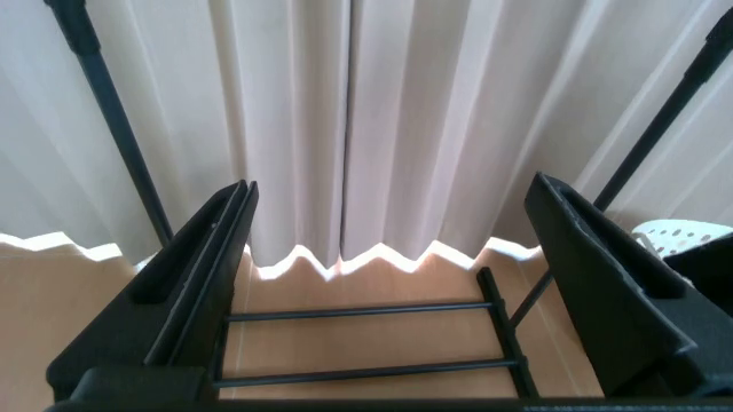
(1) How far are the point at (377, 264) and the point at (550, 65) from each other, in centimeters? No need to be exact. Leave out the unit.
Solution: 71
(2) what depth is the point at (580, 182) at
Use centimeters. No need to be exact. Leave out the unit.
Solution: 97
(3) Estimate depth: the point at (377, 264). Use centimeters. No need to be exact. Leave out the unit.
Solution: 117
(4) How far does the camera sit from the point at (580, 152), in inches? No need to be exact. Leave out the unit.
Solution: 36
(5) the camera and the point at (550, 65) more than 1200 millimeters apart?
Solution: No.
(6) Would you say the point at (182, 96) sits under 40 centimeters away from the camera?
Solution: No.
